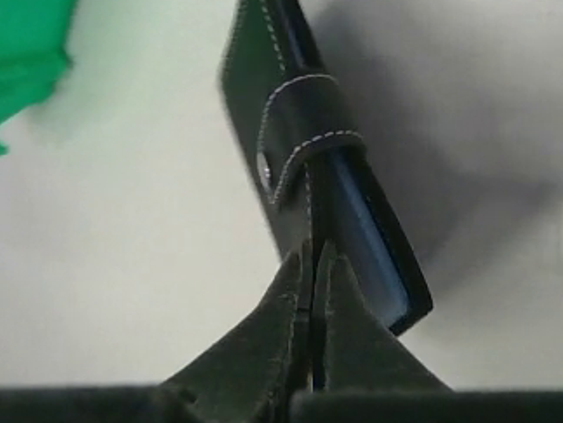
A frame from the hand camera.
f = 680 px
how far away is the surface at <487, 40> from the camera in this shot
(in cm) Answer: It's 17.9 cm away.
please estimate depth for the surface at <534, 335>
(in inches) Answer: Close to 7.8 in.
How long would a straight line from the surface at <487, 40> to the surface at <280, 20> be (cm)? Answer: Estimated: 5.6 cm.
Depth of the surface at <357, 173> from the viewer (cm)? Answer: Depth: 15.6 cm.
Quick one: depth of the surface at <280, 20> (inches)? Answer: Roughly 6.9 in from the viewpoint.
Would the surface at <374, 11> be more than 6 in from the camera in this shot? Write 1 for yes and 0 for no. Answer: 1
